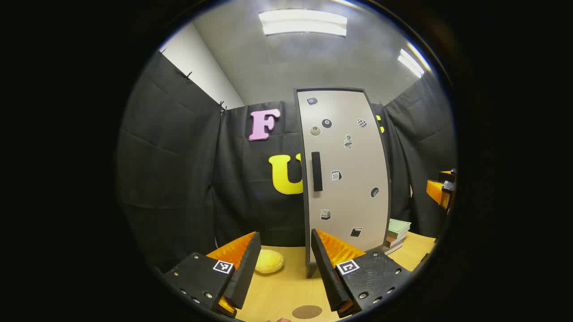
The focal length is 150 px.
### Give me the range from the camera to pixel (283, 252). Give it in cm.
70.8 cm

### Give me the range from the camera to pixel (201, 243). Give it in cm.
74.9 cm

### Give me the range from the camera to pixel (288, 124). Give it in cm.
103.4 cm

